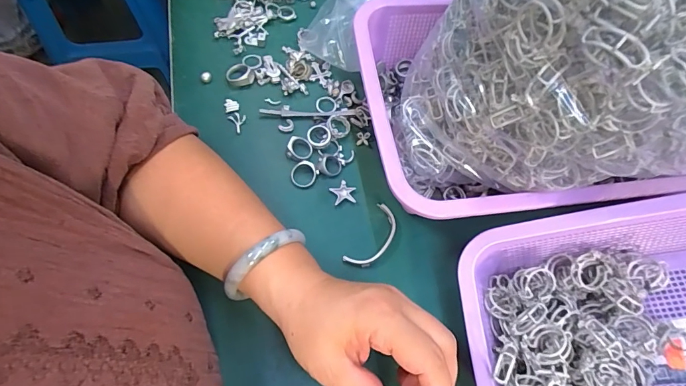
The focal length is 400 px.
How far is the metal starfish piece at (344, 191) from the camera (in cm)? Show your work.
Opposite edges: (328, 189), (356, 189)
Real span ≈ 2.6 cm
Span in pixels = 356 − 328 = 28 px
Depth = focal length × real span / span in pixels = 400 × 2.6 / 28 = 37.1 cm
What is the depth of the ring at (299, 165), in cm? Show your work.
Opposite edges: (290, 173), (318, 173)
Real span ≈ 2.7 cm
Span in pixels = 318 − 290 = 28 px
Depth = focal length × real span / span in pixels = 400 × 2.7 / 28 = 38.6 cm
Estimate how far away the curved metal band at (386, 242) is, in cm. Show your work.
Opposite edges: (388, 207), (350, 264)
Real span ≈ 6.2 cm
Span in pixels = √((388 − 350)² + (264 − 207)²) = 69 px
Depth = focal length × real span / span in pixels = 400 × 6.2 / 69 = 35.9 cm
